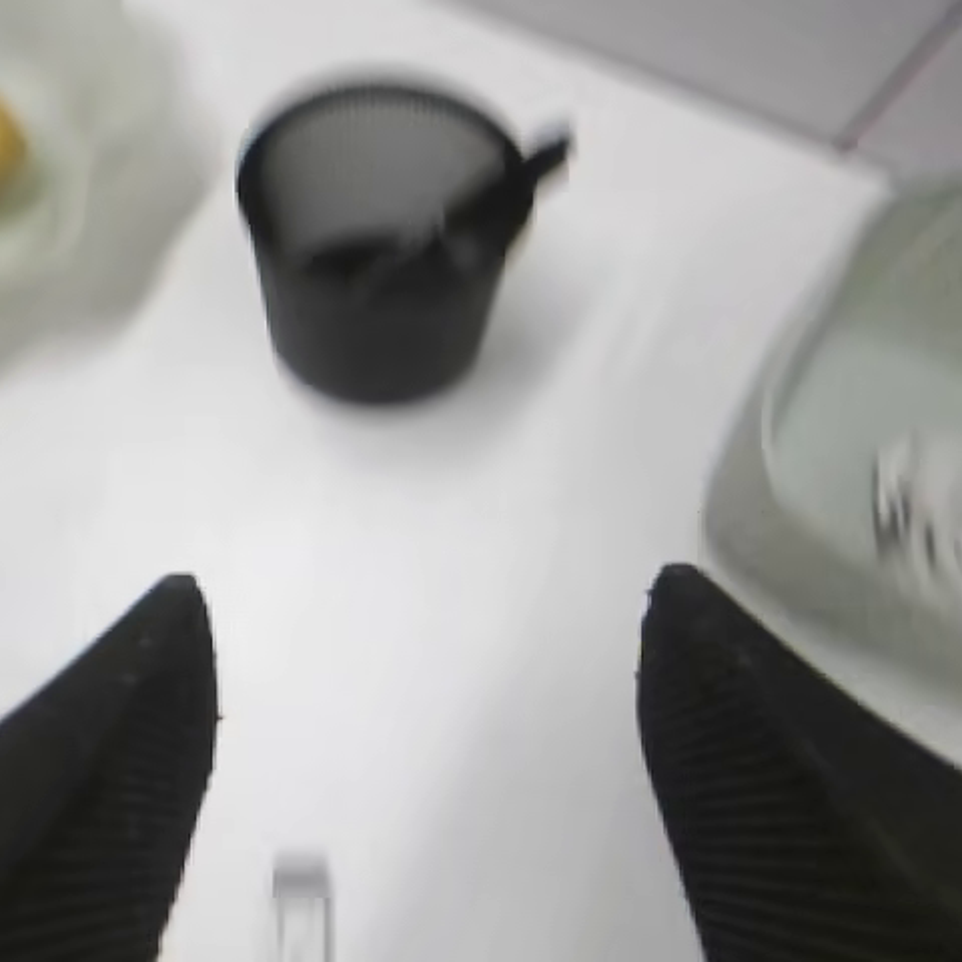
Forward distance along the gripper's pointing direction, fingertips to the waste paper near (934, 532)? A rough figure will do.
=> approximately 19 centimeters
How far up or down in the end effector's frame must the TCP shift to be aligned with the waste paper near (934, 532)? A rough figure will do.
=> down: 9 centimeters
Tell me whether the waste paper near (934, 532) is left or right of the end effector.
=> right
